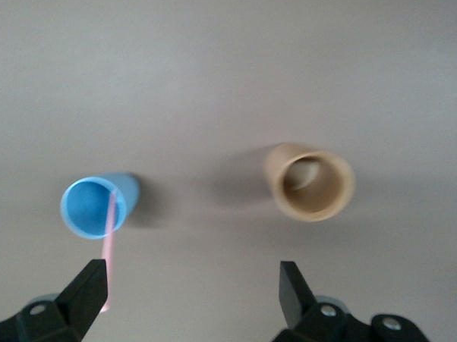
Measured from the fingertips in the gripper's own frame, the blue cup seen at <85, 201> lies 6.9 inches left, 1.1 inches down and 10.1 inches forward.
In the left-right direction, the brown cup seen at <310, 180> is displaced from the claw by 6.2 inches right.
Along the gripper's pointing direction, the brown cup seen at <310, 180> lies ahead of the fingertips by 11.1 inches.
